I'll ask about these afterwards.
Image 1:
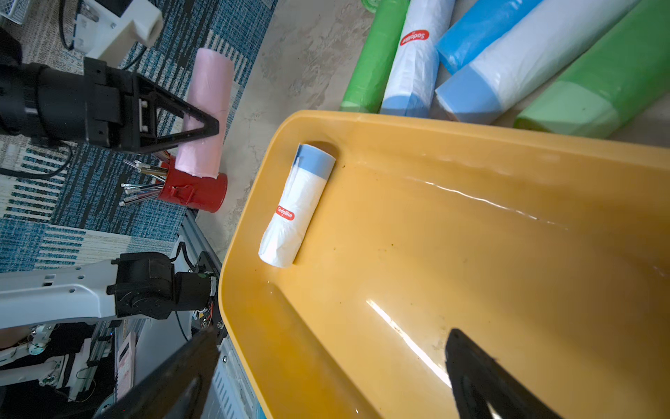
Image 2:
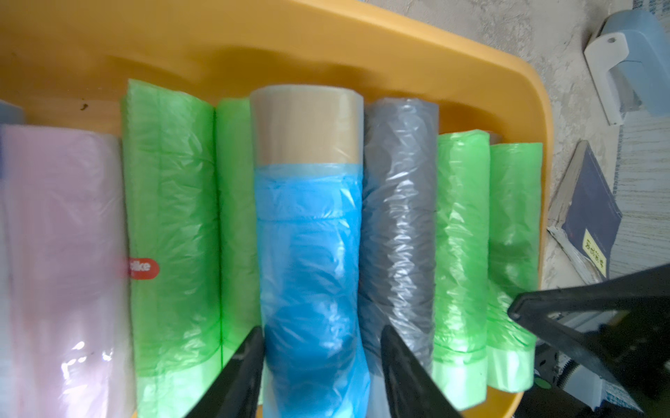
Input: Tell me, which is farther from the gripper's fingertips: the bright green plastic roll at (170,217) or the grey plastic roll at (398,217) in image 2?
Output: bright green plastic roll
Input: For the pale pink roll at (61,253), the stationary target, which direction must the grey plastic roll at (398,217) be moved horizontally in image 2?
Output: left
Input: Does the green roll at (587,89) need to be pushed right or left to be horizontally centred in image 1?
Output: left
